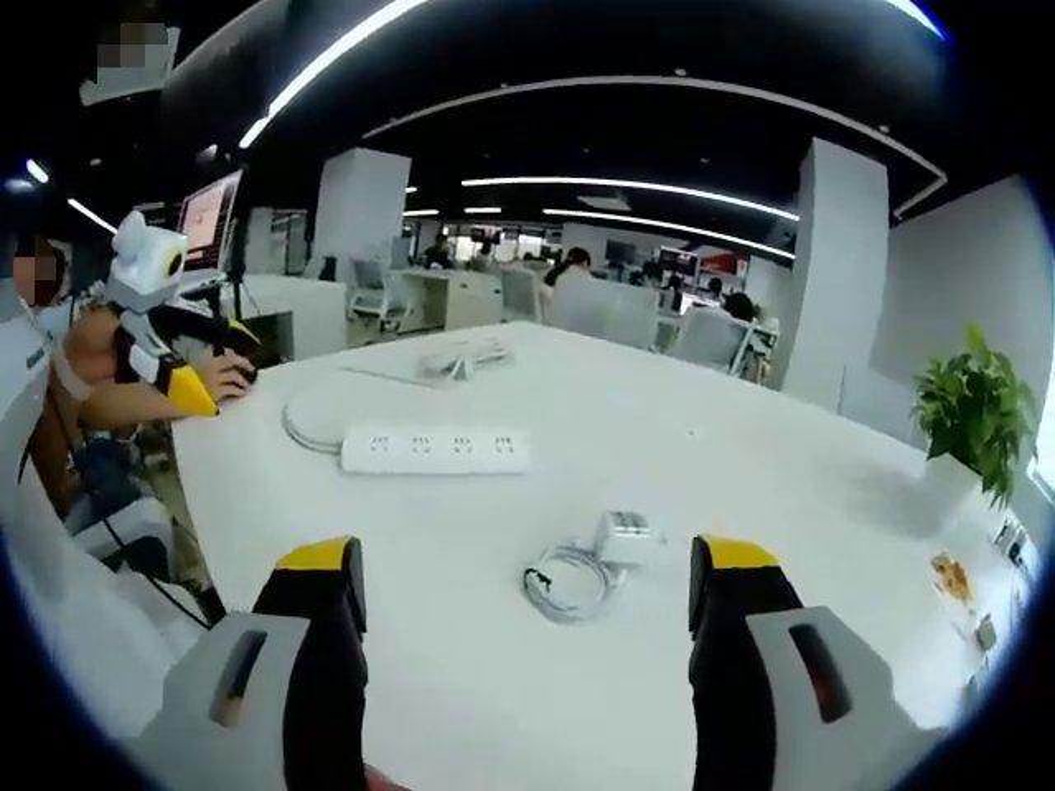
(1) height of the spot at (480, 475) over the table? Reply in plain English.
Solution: It's 0 mm up.
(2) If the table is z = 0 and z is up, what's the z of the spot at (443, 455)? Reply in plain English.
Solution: It's 22 mm up.
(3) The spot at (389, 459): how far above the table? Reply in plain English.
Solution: Its height is 18 mm.
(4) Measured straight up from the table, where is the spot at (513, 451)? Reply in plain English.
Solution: It's 25 mm up.
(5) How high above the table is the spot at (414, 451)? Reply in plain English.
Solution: It's 24 mm up.
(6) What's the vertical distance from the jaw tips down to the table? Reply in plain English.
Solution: The drop is 123 mm.
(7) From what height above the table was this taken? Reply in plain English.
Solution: The camera is at 220 mm.
